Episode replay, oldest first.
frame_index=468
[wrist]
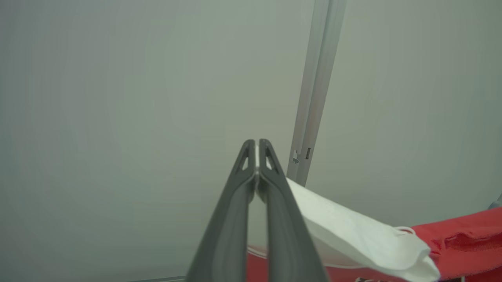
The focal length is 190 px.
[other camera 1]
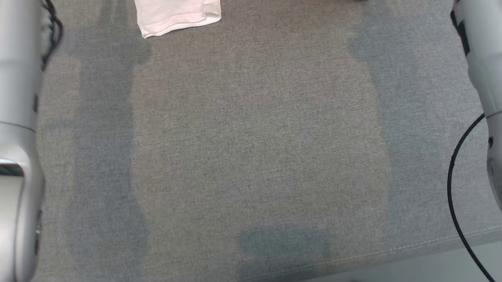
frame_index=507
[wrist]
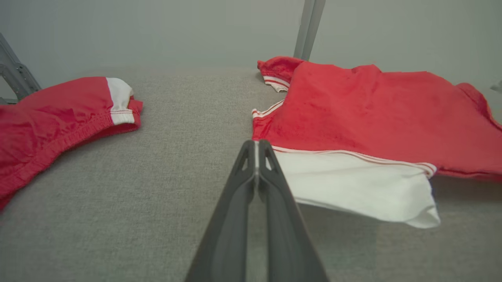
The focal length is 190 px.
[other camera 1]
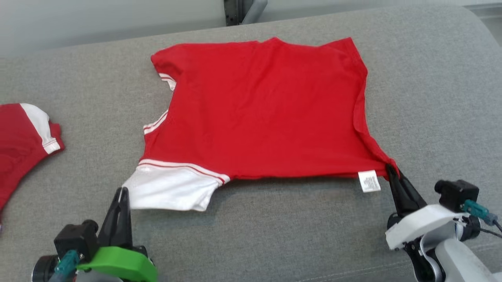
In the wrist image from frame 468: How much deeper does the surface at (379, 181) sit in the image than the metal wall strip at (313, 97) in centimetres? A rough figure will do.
roughly 12 cm
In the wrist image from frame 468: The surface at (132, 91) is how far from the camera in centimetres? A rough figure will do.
roughly 37 cm
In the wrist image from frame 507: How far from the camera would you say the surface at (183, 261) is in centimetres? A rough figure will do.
roughly 15 cm
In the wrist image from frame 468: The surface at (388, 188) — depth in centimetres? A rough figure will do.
roughly 57 cm
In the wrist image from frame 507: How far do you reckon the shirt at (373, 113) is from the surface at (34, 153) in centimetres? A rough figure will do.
roughly 38 cm
